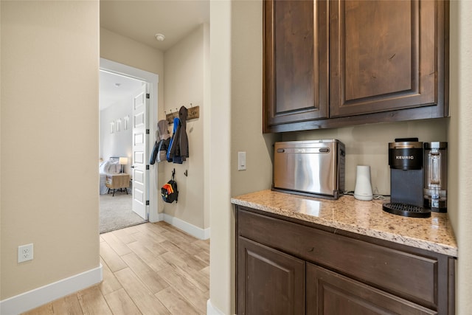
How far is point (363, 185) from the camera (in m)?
1.187
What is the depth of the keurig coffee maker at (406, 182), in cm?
99.2
